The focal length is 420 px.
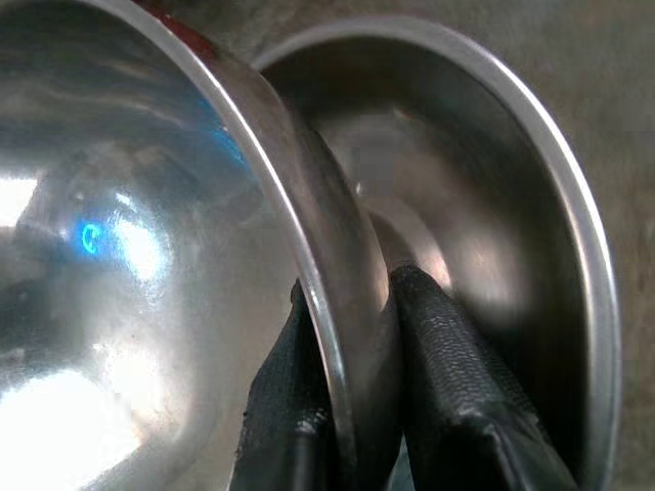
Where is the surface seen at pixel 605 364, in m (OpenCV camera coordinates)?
(0.051, 0.023, 0.077)

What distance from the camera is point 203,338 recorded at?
13.0 cm

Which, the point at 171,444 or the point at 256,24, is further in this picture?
the point at 256,24

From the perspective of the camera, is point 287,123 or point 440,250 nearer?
point 287,123

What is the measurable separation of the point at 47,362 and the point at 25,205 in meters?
0.055

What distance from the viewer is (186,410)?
0.132 m

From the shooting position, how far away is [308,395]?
6.0 cm

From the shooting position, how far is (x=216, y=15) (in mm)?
237

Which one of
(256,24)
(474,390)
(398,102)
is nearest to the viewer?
(474,390)

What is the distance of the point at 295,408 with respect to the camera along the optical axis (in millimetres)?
59

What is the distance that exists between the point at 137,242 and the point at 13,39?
6.2cm

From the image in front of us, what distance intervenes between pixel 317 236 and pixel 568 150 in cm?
6.0

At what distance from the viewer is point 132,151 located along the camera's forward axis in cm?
12.7

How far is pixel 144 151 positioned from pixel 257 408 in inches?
3.71

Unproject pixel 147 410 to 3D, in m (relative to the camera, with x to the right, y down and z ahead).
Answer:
(-0.061, 0.056, 0.137)

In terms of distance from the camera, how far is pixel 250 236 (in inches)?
4.65

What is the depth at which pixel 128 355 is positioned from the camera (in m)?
0.141

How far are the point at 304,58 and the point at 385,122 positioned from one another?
3.3 cm

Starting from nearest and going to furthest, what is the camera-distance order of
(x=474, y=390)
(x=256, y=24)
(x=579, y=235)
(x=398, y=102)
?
(x=474, y=390), (x=579, y=235), (x=398, y=102), (x=256, y=24)

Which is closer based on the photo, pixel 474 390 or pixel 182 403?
pixel 474 390

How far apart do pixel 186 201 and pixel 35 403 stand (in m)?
0.090

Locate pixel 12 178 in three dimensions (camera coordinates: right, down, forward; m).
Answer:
(-0.104, -0.020, 0.135)

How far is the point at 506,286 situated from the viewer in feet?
0.366
